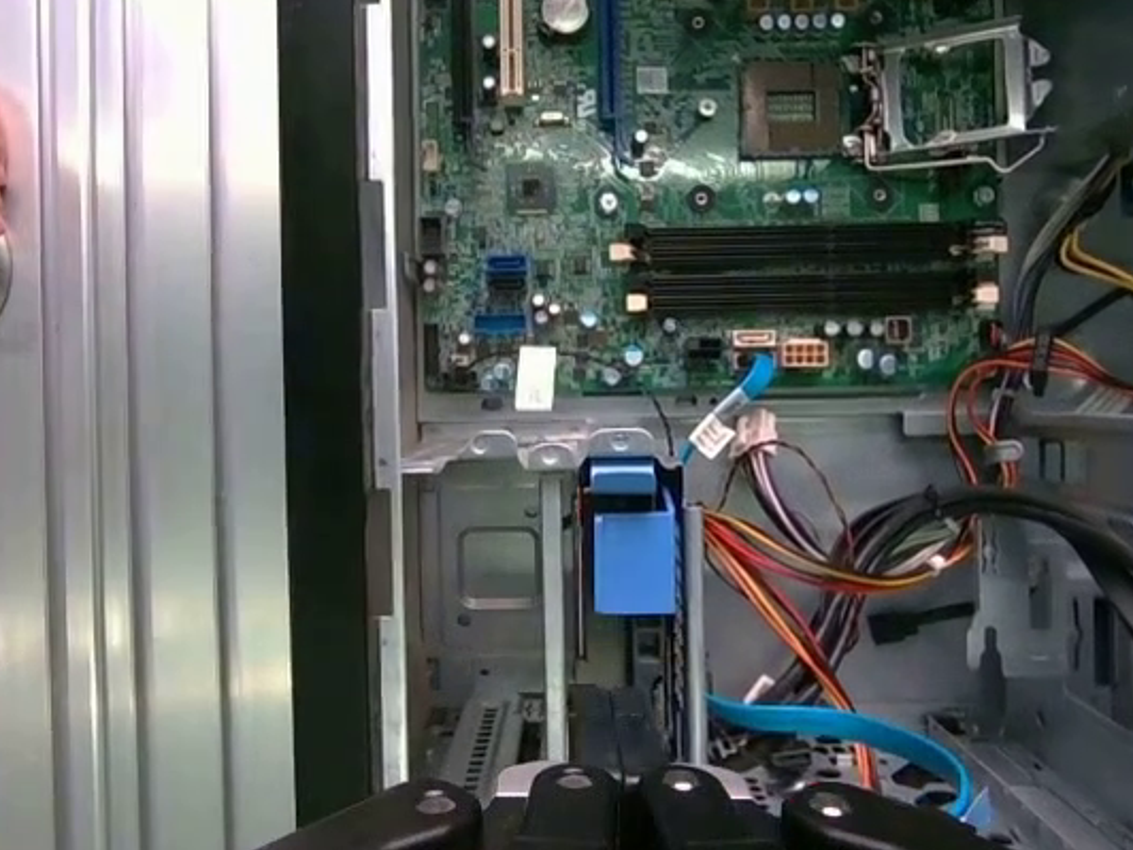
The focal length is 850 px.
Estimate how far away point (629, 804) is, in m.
0.11
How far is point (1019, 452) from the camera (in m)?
0.32
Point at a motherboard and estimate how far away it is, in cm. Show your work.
Position in the image: (695, 107)
Edges: (420, 137), (972, 137)
Span in pixels = 972 - 420 = 552 px
Physical span ~ 22.5 cm
Distance = focal length * physical span / span in pixels = 850 * 22.5 / 552 = 34.6 cm
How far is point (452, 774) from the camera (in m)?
0.29
